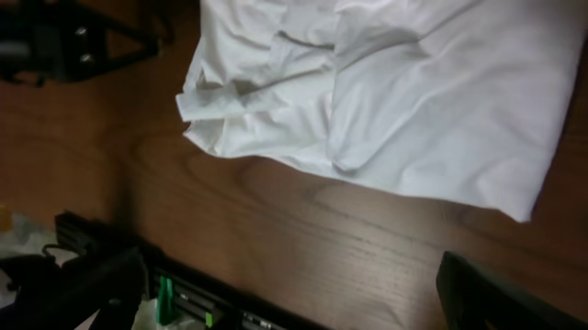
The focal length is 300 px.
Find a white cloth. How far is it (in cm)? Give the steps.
Position in the image: (399, 95)
Opposite edges: (201, 35), (565, 113)
Apparent span = √((565 − 201)² + (113 − 35)²) = 372 px
Real span ≈ 32.8 cm
Depth = focal length × real span ÷ apparent span = 300 × 32.8 ÷ 372 = 26.5 cm
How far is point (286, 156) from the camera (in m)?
0.314
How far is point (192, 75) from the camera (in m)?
0.355
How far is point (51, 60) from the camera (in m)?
0.245
